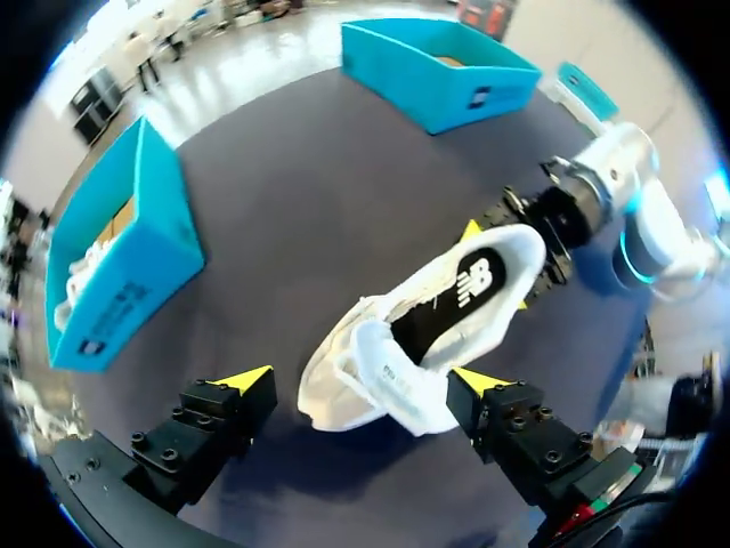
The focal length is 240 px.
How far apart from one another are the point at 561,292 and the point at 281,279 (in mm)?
414

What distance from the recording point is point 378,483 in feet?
0.728

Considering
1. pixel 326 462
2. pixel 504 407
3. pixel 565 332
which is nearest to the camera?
pixel 504 407

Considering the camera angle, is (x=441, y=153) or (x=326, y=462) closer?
(x=326, y=462)

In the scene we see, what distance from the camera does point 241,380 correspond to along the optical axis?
0.284 ft

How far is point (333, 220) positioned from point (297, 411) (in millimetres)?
241

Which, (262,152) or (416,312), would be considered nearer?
(416,312)

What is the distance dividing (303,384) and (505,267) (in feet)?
0.833

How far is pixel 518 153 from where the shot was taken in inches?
13.87

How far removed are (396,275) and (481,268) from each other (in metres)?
0.102

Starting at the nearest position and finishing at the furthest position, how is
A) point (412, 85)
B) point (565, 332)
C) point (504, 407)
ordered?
point (504, 407), point (565, 332), point (412, 85)

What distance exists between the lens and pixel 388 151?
0.336 metres

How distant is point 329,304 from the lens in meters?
0.278

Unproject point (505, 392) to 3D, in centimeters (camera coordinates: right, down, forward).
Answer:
(5.1, 4.0, 6.9)

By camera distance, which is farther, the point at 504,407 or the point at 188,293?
the point at 188,293

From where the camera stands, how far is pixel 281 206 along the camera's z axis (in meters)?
0.309

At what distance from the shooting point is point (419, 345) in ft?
0.796

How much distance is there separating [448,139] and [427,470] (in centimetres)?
50.3

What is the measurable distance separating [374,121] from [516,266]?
0.326 meters

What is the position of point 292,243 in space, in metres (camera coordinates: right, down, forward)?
(-0.089, -0.046, 0.295)

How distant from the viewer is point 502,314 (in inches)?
7.68

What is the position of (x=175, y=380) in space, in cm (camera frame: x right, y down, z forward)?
(-26.7, 14.3, 24.4)

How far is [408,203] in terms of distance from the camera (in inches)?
12.30
